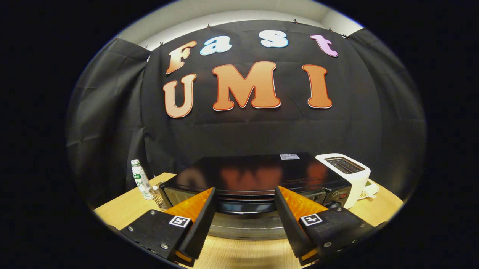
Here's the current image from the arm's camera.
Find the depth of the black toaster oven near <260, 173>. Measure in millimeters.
The black toaster oven near <260, 173> sits about 210 mm away.

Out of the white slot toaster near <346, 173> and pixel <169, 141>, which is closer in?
It looks like the white slot toaster near <346, 173> is nearer.

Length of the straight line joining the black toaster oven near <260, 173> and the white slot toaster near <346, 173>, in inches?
They're about 8.3 in apart.

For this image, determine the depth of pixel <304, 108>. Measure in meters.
Maybe 0.541 m.

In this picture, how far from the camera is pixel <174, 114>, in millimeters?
687 mm or so.

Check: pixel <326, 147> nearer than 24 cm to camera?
No

